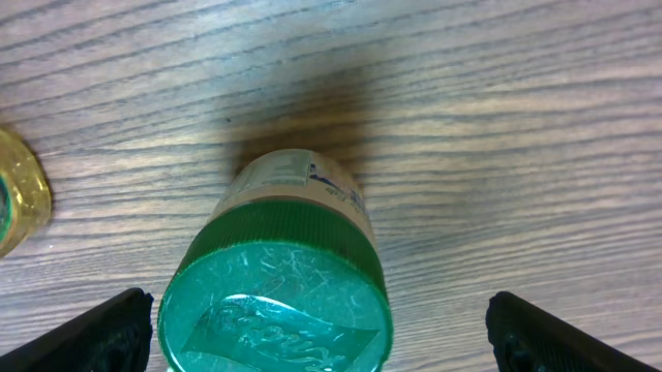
how far left-right is the yellow bottle relative to the hand
Give it in centimetres. A rough figure will do. Don't use digits.
Fourteen centimetres left
Gripper needs to go left or right to reach the green-lidded container at column 274, row 304?
Left
What is the up/down distance the TCP must travel in the tool frame to align with the green-lidded container at column 274, row 304, in centimetres? A rough figure will do. Don't use digits.
One centimetre up
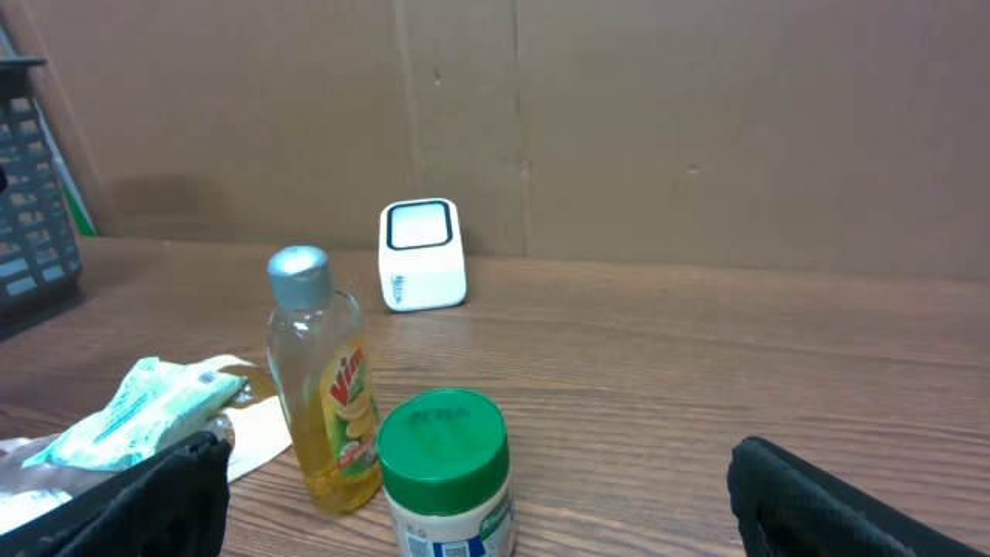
how far left-right is the bottle at column 317, row 353 relative to the hand
Give it in centimetres. A rough figure will do. Don't use digits.
Nine centimetres left
Gripper needs to go left or right to reach the green-lidded container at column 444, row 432?
Left
